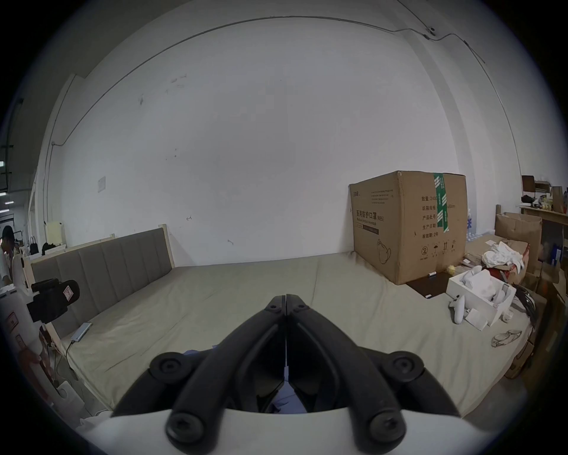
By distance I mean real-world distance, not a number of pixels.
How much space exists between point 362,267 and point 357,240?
0.285m

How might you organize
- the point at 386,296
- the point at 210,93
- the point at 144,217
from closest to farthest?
the point at 386,296 → the point at 210,93 → the point at 144,217

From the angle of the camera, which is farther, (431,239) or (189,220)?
(189,220)

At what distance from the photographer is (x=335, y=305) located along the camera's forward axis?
565mm

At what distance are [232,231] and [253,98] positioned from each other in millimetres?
1066

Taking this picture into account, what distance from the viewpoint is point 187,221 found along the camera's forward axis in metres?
1.203

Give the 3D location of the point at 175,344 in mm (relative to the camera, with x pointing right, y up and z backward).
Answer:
(-347, -375, -380)

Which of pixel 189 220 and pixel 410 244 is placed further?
pixel 189 220

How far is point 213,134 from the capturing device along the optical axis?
1.105 metres

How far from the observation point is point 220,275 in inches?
39.03

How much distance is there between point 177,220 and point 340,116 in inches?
60.45

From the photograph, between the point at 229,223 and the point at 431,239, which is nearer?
the point at 431,239

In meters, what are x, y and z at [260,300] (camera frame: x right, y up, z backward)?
(-0.099, -0.309, -0.667)

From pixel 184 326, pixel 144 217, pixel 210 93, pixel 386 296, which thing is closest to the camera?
pixel 184 326

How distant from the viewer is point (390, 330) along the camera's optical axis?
374 mm

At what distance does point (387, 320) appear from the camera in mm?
420

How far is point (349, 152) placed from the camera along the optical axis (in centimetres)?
110.5

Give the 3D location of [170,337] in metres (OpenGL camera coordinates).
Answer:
(-0.388, -0.376, -0.407)

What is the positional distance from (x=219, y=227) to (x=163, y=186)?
642mm

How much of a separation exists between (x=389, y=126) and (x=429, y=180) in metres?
0.855

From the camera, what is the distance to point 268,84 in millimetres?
1034

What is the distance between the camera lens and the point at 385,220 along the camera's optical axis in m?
0.709

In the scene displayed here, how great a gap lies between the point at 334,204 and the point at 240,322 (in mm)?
968
